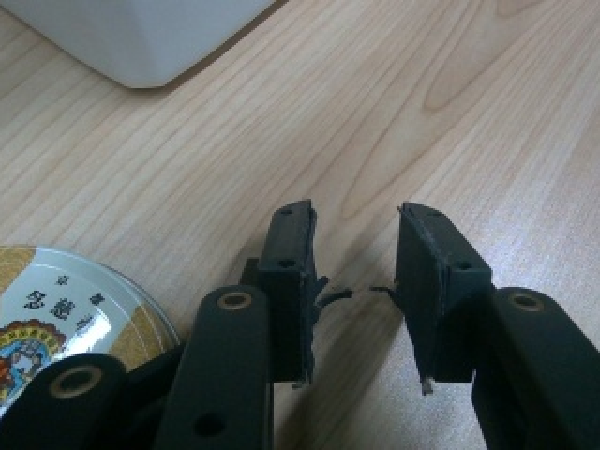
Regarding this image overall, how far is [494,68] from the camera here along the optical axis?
0.142 metres

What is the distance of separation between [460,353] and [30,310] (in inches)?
3.24

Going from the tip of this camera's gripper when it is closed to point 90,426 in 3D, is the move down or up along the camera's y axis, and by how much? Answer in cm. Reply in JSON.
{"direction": "down", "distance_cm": 1.7}

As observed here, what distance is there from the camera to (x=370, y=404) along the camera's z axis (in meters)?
0.098

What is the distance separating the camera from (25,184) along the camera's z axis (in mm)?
118

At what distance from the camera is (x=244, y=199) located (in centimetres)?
11.8

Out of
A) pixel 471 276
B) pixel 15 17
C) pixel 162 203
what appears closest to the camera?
pixel 471 276

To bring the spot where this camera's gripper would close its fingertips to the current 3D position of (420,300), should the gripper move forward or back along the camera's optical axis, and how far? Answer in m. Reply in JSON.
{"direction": "back", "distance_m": 0.034}

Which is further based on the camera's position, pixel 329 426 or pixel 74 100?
pixel 74 100

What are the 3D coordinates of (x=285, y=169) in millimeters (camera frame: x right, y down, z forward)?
(-4, -17, 122)

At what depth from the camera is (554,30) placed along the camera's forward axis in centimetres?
15.1

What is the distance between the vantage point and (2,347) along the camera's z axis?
78 millimetres

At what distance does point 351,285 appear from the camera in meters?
0.109

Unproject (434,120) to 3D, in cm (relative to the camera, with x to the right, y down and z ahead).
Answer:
(4.4, -3.4, 13.1)

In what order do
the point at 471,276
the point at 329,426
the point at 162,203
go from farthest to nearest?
the point at 162,203
the point at 329,426
the point at 471,276

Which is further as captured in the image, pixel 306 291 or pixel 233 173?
pixel 233 173

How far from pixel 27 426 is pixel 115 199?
0.076 metres

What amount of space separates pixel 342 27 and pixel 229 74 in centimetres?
4.5

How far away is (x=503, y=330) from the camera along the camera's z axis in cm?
6.1

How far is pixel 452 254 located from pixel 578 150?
0.299 feet

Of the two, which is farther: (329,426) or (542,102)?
(542,102)

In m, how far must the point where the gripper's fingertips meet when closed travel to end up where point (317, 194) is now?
0.020

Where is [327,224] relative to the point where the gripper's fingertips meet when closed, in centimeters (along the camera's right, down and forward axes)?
(-0.7, -0.8, 0.3)

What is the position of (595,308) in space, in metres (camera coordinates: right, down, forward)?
(0.082, 0.023, 0.109)

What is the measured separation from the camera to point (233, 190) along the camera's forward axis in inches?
4.68

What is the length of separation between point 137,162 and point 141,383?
0.076 metres

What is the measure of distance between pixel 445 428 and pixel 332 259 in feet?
0.163
